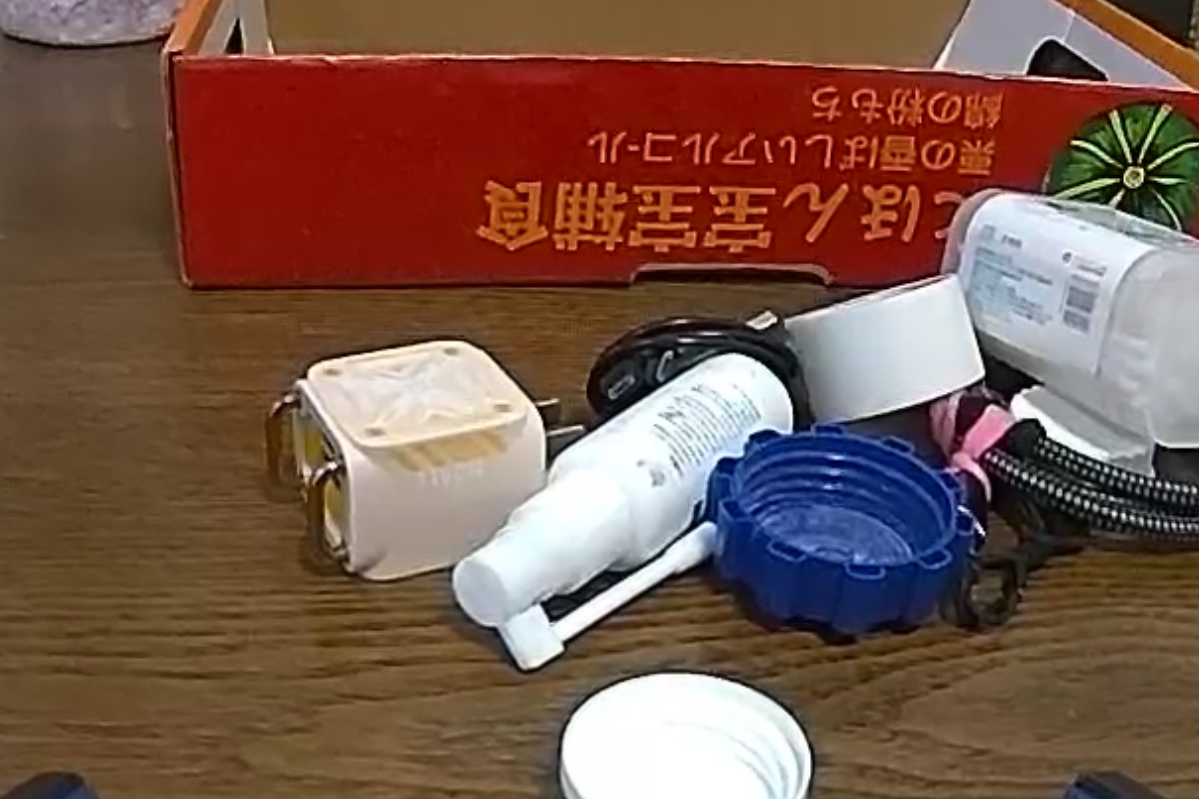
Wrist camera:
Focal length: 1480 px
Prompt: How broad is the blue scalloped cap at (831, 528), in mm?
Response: 54 millimeters

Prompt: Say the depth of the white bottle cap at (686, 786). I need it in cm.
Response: 22.9 centimeters

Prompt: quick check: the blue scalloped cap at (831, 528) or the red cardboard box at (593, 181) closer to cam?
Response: The blue scalloped cap

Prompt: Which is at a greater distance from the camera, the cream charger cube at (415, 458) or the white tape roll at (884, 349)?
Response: The white tape roll

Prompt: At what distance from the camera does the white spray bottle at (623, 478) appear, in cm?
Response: 29.4 centimeters

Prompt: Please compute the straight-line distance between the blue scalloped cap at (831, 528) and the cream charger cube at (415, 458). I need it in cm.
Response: 8.6 centimeters

